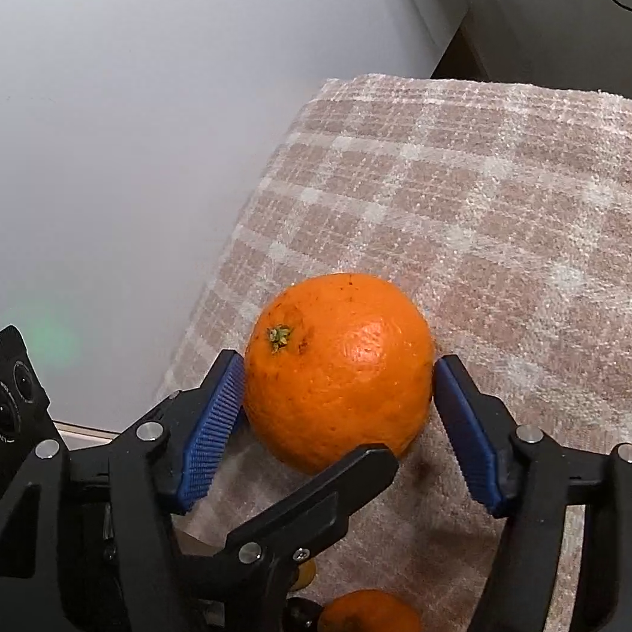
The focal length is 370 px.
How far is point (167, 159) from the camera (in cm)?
22.9
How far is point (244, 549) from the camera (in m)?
0.074
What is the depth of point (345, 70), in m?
0.302
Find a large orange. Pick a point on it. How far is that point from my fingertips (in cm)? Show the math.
Where the fingertips would meet: at (337, 367), depth ≈ 12.9 cm
Large orange: at (340, 351), depth ≈ 10.1 cm
Forward = object depth - fingertip depth = 10.1 - 12.9 = -2.8 cm
Right of the fingertips ≈ 0.1 cm
Down from the fingertips ≈ -1.3 cm
Straight-line distance = √(forward² + right² + down²) = √((-2.8)² + 0.1² + (-1.3)²) = 3.1 cm
